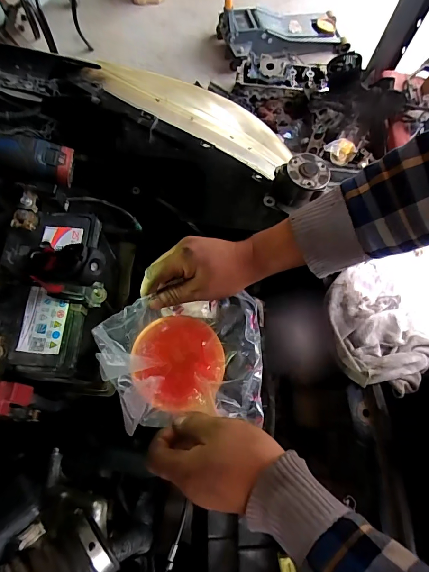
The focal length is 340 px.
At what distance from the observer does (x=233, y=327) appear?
0.405 meters

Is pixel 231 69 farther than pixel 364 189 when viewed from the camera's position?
Yes

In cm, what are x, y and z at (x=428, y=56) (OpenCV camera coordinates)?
(95.7, -102.7, 158.0)

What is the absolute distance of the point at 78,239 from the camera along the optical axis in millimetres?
481

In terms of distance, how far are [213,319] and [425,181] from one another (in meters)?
0.252

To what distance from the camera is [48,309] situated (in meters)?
0.442

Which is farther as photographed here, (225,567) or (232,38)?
(232,38)

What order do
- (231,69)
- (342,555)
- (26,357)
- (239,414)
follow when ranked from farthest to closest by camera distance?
1. (231,69)
2. (26,357)
3. (239,414)
4. (342,555)

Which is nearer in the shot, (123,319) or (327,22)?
(123,319)

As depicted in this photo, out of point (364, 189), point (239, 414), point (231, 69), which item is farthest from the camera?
point (231, 69)

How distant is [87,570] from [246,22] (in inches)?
80.04

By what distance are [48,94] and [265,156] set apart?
347 millimetres

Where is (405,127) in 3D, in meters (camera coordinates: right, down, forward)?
(0.751, -0.626, 1.389)

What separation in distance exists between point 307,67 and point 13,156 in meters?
1.538

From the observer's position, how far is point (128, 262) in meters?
0.672

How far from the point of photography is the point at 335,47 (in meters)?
1.764

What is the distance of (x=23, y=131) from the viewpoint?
510 millimetres

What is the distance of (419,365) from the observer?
18.01 inches

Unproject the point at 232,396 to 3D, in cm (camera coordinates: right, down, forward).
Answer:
(1.9, 12.1, 37.6)

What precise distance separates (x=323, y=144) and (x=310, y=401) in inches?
46.25

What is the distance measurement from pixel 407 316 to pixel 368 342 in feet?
3.698

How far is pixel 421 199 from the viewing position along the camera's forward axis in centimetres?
31.4

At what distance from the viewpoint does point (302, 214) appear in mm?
365
